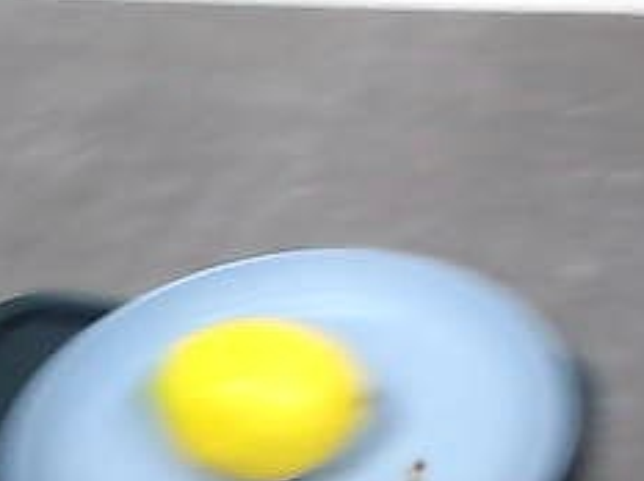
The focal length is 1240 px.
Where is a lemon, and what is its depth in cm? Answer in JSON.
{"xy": [261, 399], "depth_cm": 41.5}
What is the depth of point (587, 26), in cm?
76.6
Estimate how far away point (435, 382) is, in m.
0.479
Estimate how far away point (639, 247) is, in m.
0.570
